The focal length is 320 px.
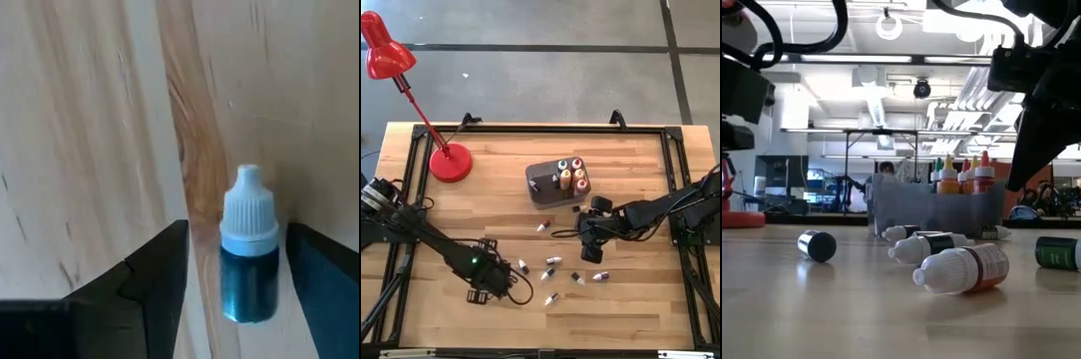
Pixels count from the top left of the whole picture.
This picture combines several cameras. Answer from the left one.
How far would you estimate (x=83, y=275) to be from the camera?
12.8 centimetres

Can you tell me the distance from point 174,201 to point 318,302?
55 millimetres

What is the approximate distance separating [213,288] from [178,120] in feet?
0.207

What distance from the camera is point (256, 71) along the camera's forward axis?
9.5 centimetres

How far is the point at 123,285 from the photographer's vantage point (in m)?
0.066

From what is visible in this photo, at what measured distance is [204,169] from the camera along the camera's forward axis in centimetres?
10.7

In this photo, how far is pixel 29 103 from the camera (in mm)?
112

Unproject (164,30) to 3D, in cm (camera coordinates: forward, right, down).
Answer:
(9.7, -0.4, -4.5)

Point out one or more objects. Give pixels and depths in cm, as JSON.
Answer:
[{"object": "white cap", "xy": [248, 212], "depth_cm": 9.3}]

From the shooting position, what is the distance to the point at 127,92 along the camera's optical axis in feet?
0.344

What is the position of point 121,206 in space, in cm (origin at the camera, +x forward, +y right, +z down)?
(11.7, -2.0, 1.0)

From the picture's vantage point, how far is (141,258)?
7.8cm

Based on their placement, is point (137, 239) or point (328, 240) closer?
point (328, 240)

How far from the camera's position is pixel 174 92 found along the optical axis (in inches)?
4.02

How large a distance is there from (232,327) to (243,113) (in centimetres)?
8.2

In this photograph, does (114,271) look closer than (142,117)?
Yes

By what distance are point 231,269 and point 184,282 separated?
0.050ft

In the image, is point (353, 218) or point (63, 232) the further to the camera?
point (63, 232)
